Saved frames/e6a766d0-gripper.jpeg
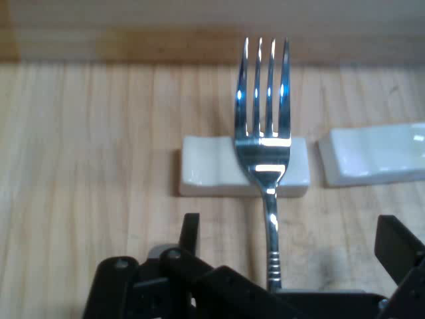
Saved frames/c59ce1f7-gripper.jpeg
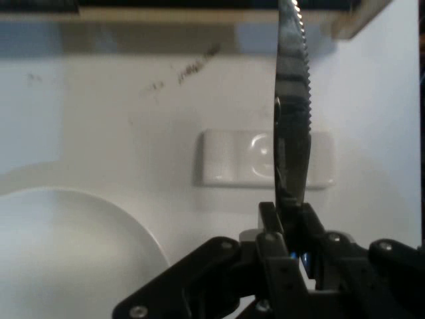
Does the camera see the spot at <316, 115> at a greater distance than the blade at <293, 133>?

Yep

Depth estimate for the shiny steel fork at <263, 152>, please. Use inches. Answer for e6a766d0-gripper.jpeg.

9.0

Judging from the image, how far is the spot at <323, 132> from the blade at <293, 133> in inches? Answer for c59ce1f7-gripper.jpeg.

5.6

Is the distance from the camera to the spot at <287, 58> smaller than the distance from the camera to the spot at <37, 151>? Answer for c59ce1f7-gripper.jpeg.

Yep

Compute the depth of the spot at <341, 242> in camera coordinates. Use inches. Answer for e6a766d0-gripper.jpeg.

9.2

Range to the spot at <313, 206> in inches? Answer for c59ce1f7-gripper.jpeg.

12.2

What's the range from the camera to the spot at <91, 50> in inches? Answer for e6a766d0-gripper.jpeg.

10.3

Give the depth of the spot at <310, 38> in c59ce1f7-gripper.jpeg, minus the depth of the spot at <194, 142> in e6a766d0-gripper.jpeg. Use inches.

3.4

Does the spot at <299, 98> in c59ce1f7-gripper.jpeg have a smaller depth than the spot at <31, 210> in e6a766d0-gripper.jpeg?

Yep

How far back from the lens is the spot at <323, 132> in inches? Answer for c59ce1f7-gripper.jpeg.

12.1

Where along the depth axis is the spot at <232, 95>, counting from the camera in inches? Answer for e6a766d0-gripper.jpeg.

10.7

